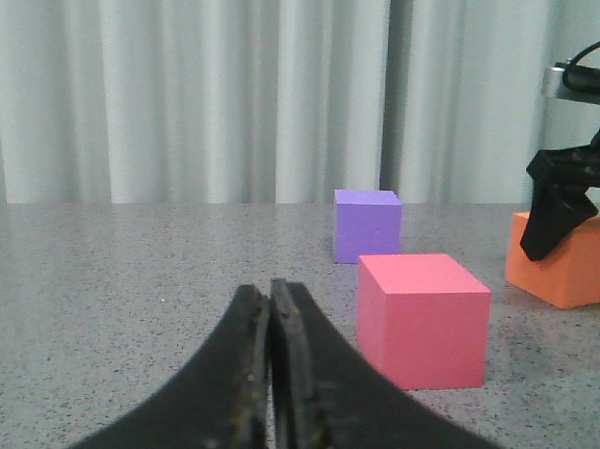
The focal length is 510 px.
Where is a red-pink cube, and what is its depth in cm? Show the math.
Location: (423, 308)
Opposite edges: (423, 255), (423, 388)
Span in pixels = 388 - 255 = 133 px
Physical span: about 8.1 cm
Depth = focal length * physical span / span in pixels = 510 * 8.1 / 133 = 31.1 cm
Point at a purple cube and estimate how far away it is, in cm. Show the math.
Location: (367, 214)
Opposite edges: (335, 225), (401, 227)
Span in pixels = sqrt((401 - 335)^2 + (227 - 225)^2) = 66 px
Physical span: about 6.1 cm
Depth = focal length * physical span / span in pixels = 510 * 6.1 / 66 = 47.1 cm
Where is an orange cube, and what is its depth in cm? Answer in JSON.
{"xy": [564, 279], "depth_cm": 39.5}
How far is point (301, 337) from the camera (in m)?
0.082
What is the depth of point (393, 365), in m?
0.293
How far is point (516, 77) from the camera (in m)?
0.683
